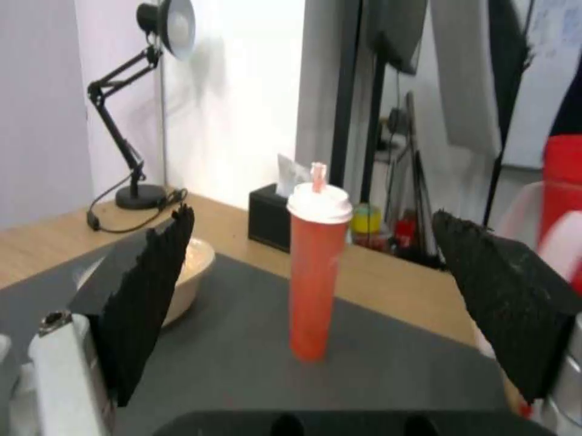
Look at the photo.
Is the surface at <197, 338> at a shallower depth than the surface at <330, 211>? True or false? -> false
Is the surface at <71, 27> at a shallower depth than the surface at <230, 111>? True or false? -> false
The surface at <116, 25> — depth? Spell it out. -> one hundred five centimetres
camera to the surface at <167, 88> distance pls
Spell it out. -> one hundred three centimetres
please estimate depth for the surface at <202, 169>
Spell it out. -> one hundred two centimetres
How much is the distance from the surface at <230, 111> to the surface at <116, 25>? Spell it out. -> fifty-three centimetres
Measure the surface at <202, 169> to the surface at <330, 211>, straight line. Spell it out. -> seventy-five centimetres
